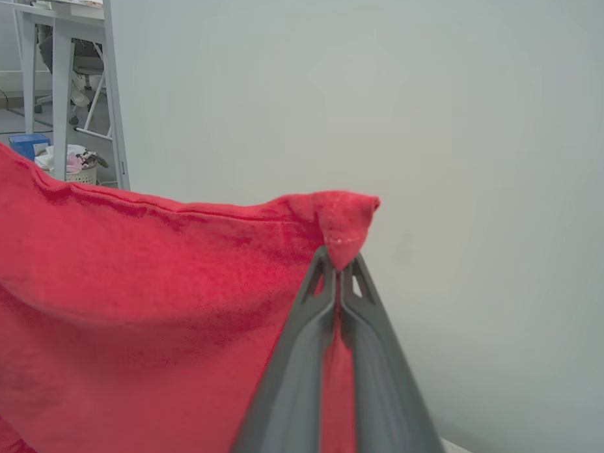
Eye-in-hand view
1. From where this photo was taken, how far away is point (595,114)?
About 32.9 cm.
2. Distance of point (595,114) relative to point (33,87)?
They're about 225.4 cm apart.
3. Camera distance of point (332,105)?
The depth is 49.1 cm.
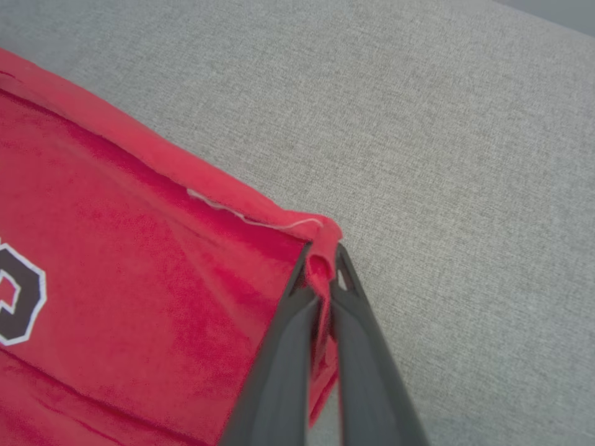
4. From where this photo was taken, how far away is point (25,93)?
About 18.5 cm.
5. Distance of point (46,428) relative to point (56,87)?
They're about 18.4 cm apart.
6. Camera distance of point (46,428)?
The depth is 13.9 cm.
